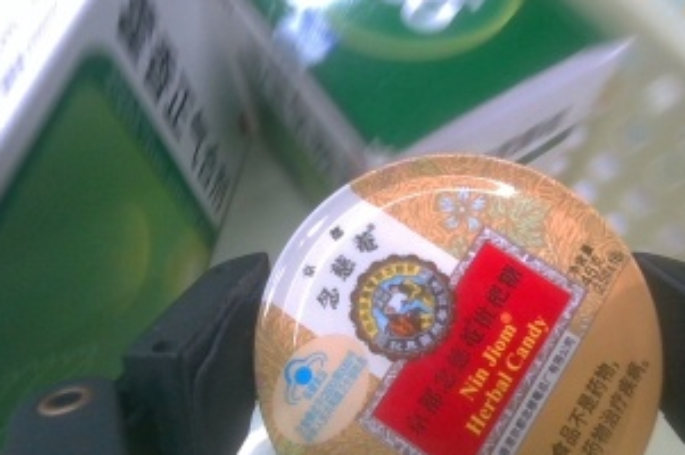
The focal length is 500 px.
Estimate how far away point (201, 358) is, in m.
0.07
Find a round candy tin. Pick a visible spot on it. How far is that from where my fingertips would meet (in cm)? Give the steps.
Where the fingertips would meet: at (443, 285), depth ≈ 11.4 cm
Round candy tin: at (458, 346), depth ≈ 7.6 cm
Forward = object depth − fingertip depth = 7.6 − 11.4 = -3.8 cm
Right of the fingertips ≈ -0.1 cm
Down from the fingertips ≈ 0.7 cm
Straight-line distance = √(forward² + right² + down²) = √((-3.8)² + (-0.1)² + 0.7²) = 3.9 cm
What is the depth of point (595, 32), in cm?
12.2
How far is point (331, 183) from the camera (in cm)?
13.6
